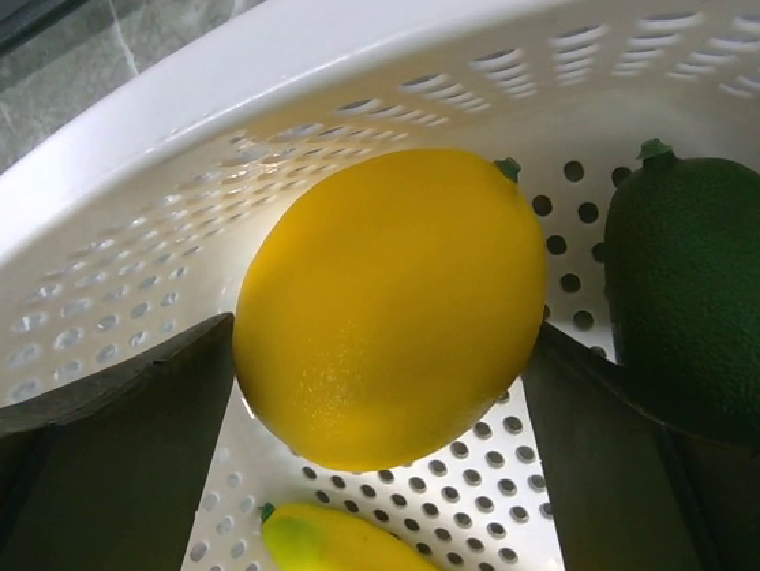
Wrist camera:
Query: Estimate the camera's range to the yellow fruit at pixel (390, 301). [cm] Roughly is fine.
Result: It's 11 cm away.
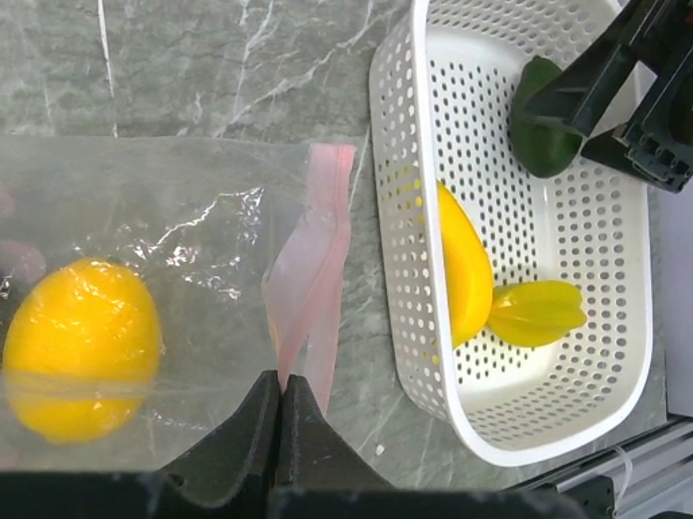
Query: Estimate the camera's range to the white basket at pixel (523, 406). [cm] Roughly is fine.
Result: It's 45 cm away.
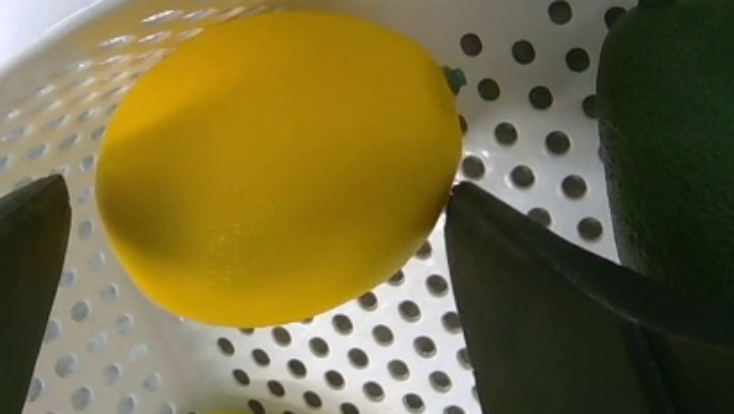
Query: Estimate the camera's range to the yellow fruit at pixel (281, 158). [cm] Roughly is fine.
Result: It's 13 cm away.
